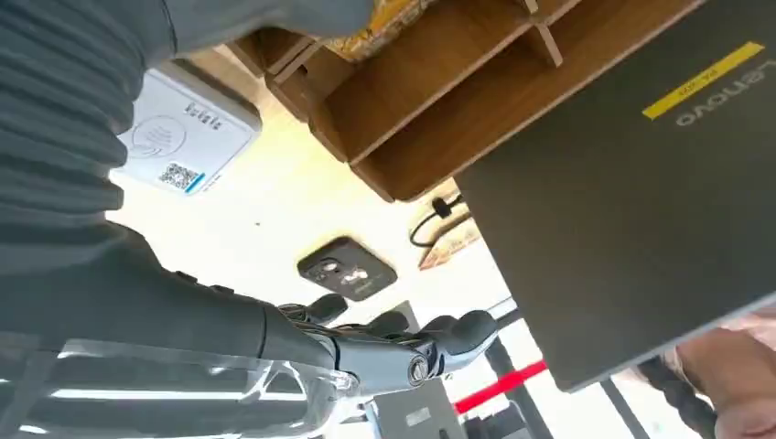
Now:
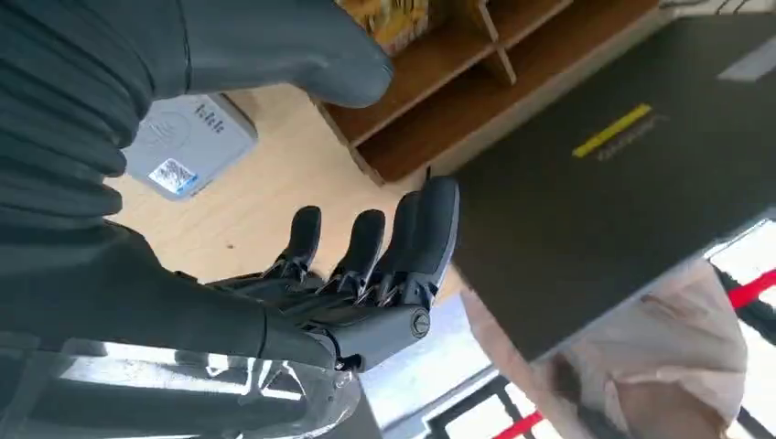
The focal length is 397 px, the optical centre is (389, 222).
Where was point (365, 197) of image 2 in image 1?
hidden
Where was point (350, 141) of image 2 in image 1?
[349, 157]
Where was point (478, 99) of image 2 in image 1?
[511, 86]
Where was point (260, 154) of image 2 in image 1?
[270, 137]
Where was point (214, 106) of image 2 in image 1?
[206, 103]
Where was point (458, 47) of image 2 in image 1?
[485, 20]
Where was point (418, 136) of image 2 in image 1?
[436, 138]
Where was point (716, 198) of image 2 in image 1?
out of view
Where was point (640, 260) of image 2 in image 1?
[713, 282]
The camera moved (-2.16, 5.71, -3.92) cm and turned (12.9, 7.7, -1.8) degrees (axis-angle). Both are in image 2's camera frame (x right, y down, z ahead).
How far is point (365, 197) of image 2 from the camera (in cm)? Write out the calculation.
Match in image 1: hidden, so can't triangulate
Depth ~ 42.4 cm
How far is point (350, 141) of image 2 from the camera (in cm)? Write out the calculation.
Match in image 1: (349, 157)
Lens distortion: small
Without the rotation = (349, 157) rotated by (-12.9, -7.7, 1.8) degrees = (295, 245)
Disparity in y = 245 - 141 = 104 px
Pixels from centre = 245 - 222 = 23 px
Depth = (focal length * move down - pixels from centre * move ahead) / disparity = (397 * 5.71 - 23 * (-3.92)) / 104 = (2266.87 - (-90.16)) / 104 = 2357.03 / 104 = 22.7 cm
